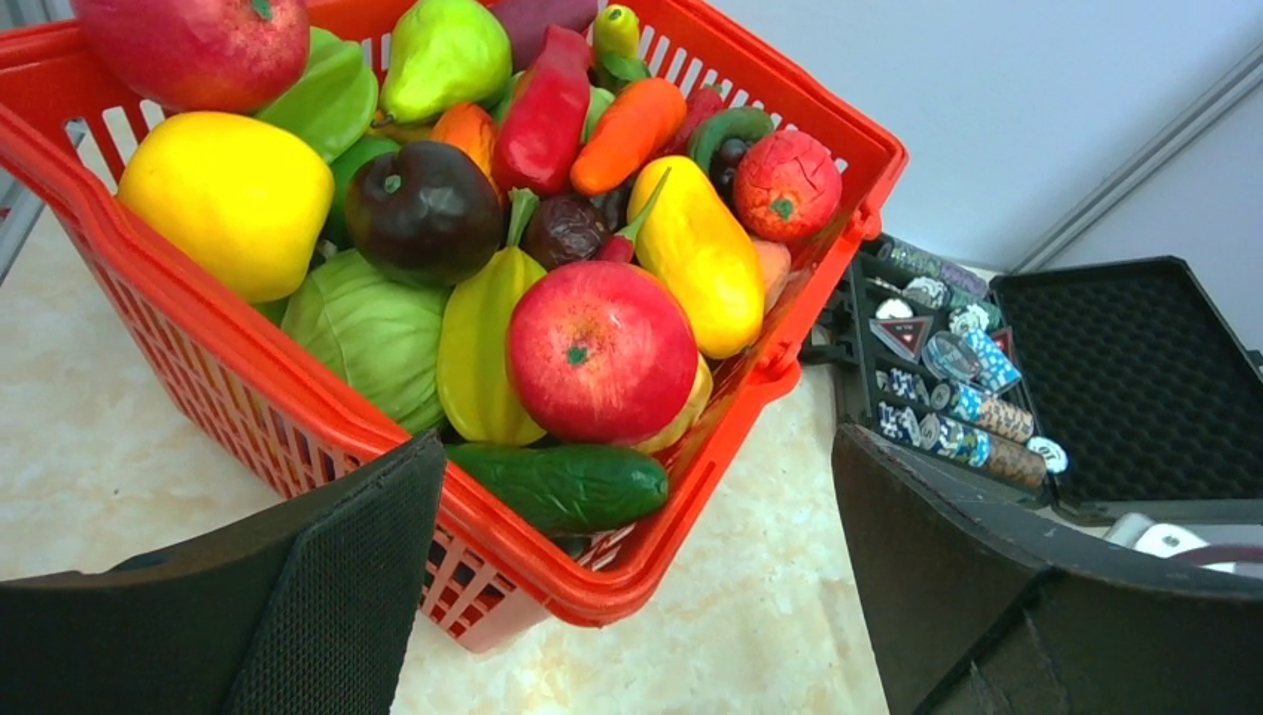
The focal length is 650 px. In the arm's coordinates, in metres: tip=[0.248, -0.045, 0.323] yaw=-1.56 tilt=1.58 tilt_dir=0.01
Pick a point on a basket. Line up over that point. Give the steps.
Basket: pixel (322, 440)
Spot straight below the gripper: (564, 557)
Gap right in the image ≈ -0.079 m
Gap up in the image ≈ 0.028 m
Image right, in the arm's axes = (cos(yaw), sin(yaw)) = (cos(-1.56), sin(-1.56)) = (0.011, -1.000)
Image up, in the arm's axes = (-sin(yaw), cos(yaw)) = (1.000, 0.011)
Move = gap right * image right + gap up * image up = -0.079 * (0.011, -1.000) + 0.028 * (1.000, 0.011) = (0.027, 0.079) m
Goal = tip + move = (0.248, -0.045) + (0.027, 0.079) = (0.275, 0.034) m
Distance to move = sqrt(0.027^2 + 0.079^2) = 0.083 m
Already lined up (within 0.02 m)? 0.083 >= 0.02, so no
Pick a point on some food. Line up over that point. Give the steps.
Food: pixel (423, 200)
Spot straight below the gripper: (564, 557)
Gap right in the image ≈ -0.072 m
Gap up in the image ≈ 0.133 m
Image right, in the arm's axes = (cos(yaw), sin(yaw)) = (cos(-1.56), sin(-1.56)) = (0.011, -1.000)
Image up, in the arm's axes = (-sin(yaw), cos(yaw)) = (1.000, 0.011)
Move = gap right * image right + gap up * image up = -0.072 * (0.011, -1.000) + 0.133 * (1.000, 0.011) = (0.132, 0.073) m
Goal = tip + move = (0.248, -0.045) + (0.132, 0.073) = (0.380, 0.028) m
Distance to move = sqrt(0.132^2 + 0.073^2) = 0.151 m
Already lined up (within 0.02 m)? 0.151 >= 0.02, so no
